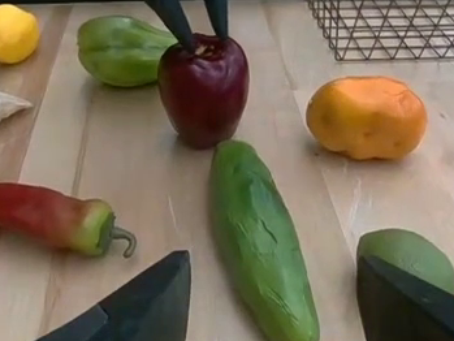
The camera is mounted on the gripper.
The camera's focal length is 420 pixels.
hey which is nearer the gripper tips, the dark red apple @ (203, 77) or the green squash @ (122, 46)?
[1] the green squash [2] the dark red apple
2

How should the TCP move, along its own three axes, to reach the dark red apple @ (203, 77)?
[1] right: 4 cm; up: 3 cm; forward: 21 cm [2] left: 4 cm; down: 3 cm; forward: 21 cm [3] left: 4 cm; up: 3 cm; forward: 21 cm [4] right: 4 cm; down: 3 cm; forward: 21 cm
3

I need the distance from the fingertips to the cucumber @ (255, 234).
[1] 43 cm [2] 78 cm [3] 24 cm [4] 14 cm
4

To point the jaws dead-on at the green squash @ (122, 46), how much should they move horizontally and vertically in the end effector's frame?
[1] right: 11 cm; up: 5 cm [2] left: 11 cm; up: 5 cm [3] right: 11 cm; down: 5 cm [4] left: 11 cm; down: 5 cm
2

